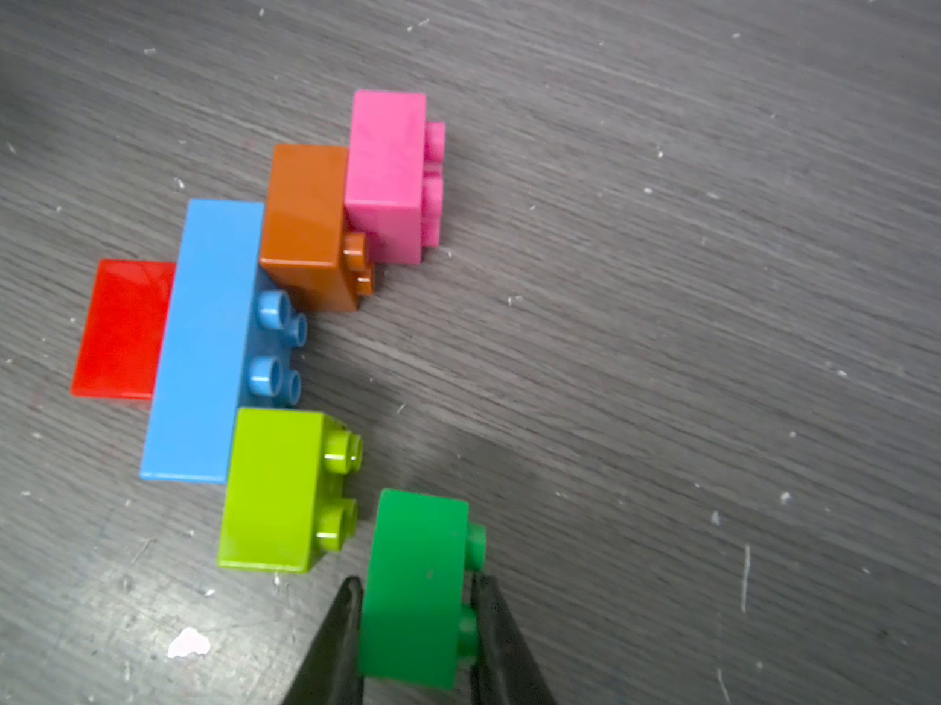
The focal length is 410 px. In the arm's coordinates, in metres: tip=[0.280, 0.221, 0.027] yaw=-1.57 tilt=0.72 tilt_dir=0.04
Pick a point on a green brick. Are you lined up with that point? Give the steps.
Green brick: at (416, 544)
Spot straight below the gripper: (434, 596)
Offset right in the picture ≈ -0.003 m
Offset up in the picture ≈ 0.014 m
Picture right, in the arm's axes = (cos(yaw), sin(yaw)) = (cos(-1.57), sin(-1.57)) = (0.001, -1.000)
Picture up, in the arm's axes = (-sin(yaw), cos(yaw)) = (1.000, 0.001)
Move = offset right × picture right + offset up × picture up = -0.003 × (0.001, -1.000) + 0.014 × (1.000, 0.001) = (0.014, 0.003) m
New position = tip + move = (0.280, 0.221) + (0.014, 0.003) = (0.294, 0.224) m
Distance to move = √(0.014² + 0.003²) = 0.014 m
Lined up (within 0.02 m)? 0.014 < 0.02, so yes
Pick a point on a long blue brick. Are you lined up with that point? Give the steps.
Long blue brick: at (205, 339)
Spot straight below the gripper: (434, 596)
Offset right in the picture ≈ -0.050 m
Offset up in the picture ≈ 0.052 m
Picture right, in the arm's axes = (cos(yaw), sin(yaw)) = (cos(-1.57), sin(-1.57)) = (0.001, -1.000)
Picture up, in the arm's axes = (-sin(yaw), cos(yaw)) = (1.000, 0.001)
Move = offset right × picture right + offset up × picture up = -0.050 × (0.001, -1.000) + 0.052 × (1.000, 0.001) = (0.052, 0.050) m
New position = tip + move = (0.280, 0.221) + (0.052, 0.050) = (0.332, 0.271) m
Distance to move = √(0.052² + 0.050²) = 0.072 m
Lined up (within 0.02 m)? 0.072 ≥ 0.02, so no
